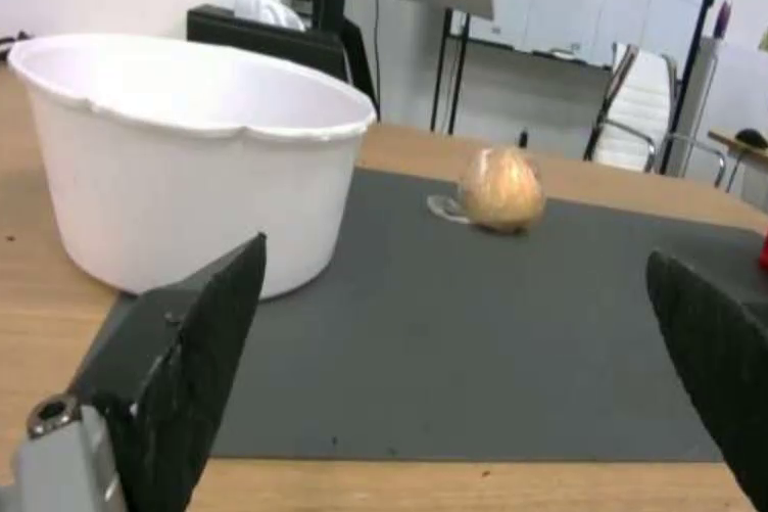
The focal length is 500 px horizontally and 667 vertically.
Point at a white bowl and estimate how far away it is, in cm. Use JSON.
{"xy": [187, 148], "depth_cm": 25.5}
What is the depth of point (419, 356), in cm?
31.7
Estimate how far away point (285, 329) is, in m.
0.311
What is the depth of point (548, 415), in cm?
29.9
